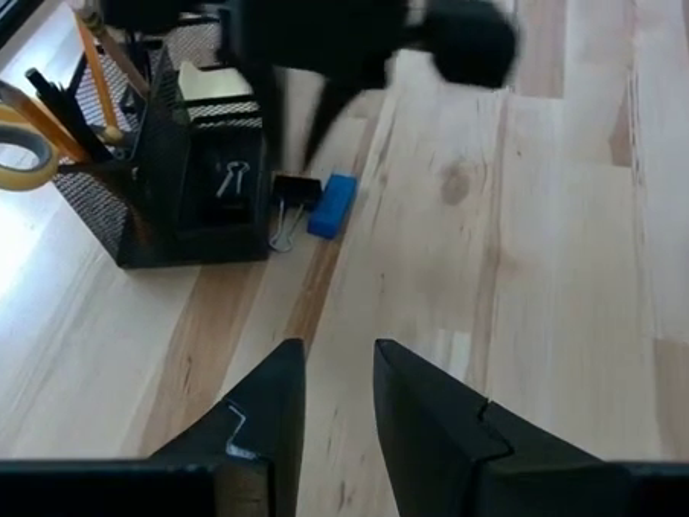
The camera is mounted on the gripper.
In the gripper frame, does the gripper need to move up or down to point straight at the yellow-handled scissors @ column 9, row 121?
Up.
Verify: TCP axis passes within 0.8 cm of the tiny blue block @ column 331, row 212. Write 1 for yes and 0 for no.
0
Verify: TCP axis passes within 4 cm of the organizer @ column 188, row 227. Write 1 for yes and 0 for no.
0
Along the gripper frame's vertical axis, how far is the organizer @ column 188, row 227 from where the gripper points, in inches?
Down by 0.9 in.
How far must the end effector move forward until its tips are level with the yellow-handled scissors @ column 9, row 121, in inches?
Around 5.4 in.
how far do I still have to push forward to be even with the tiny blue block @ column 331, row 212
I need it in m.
Around 0.233 m.
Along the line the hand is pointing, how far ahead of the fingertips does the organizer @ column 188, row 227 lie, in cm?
Around 21.4 cm.
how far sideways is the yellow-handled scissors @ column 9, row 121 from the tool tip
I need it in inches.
Left by 5.7 in.
